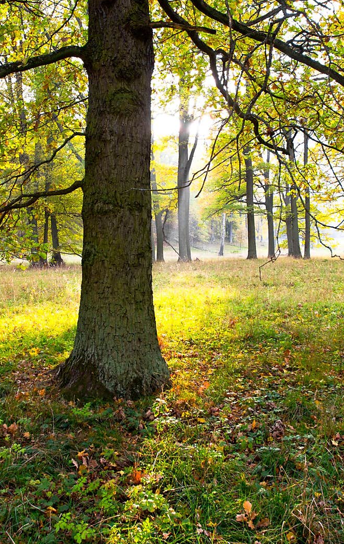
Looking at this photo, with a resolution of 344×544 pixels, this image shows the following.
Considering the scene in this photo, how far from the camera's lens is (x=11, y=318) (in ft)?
23.4

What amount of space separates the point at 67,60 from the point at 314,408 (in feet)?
19.9

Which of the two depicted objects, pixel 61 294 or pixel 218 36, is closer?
pixel 218 36

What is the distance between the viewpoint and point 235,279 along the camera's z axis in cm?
1256

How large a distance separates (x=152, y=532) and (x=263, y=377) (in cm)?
278

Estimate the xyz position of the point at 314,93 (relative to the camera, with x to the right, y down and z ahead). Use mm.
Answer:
(1827, -2298, 4663)

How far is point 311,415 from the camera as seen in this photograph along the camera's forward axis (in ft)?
12.8

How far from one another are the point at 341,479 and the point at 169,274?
11481 mm

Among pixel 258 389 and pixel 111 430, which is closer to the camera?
pixel 111 430

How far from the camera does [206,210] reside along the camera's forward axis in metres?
34.1

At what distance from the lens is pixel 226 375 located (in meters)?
4.88

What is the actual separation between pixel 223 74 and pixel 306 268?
1343 centimetres

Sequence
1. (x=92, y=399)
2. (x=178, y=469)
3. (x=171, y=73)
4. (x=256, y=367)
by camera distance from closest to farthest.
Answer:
(x=178, y=469) → (x=92, y=399) → (x=256, y=367) → (x=171, y=73)

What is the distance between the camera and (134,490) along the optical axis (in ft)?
9.16

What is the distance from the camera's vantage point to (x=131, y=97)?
4102 millimetres

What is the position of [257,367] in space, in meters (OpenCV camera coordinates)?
(1.18, 1.33, 5.13)

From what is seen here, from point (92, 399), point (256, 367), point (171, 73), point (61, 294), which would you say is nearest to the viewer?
point (92, 399)

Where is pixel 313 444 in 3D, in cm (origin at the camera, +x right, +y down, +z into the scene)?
(130, 159, 344)

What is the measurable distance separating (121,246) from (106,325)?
0.93 meters

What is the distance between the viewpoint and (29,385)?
4432 mm

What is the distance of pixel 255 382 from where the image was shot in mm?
4726

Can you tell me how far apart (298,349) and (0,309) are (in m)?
6.04

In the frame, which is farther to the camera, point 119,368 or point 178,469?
point 119,368
